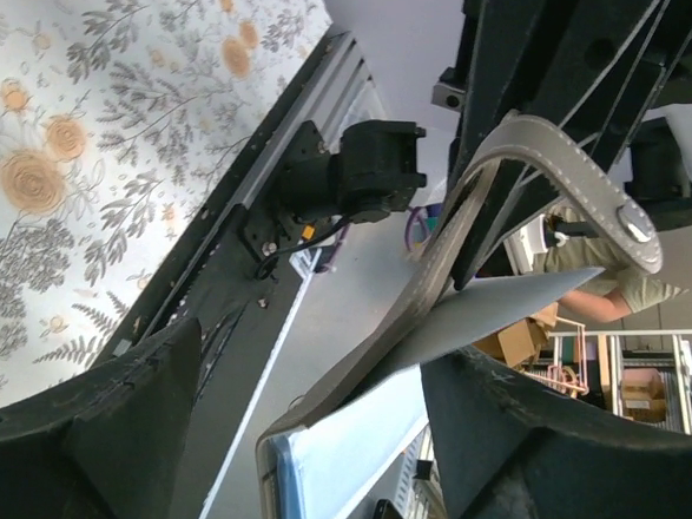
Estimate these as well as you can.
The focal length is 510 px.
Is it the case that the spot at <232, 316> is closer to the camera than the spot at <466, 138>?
No.
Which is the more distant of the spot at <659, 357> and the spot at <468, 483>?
spot at <659, 357>
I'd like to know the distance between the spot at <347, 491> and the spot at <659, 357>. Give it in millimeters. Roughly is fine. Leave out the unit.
4517
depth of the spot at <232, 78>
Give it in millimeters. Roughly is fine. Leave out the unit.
496
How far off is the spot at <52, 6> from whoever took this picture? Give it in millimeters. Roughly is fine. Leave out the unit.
336
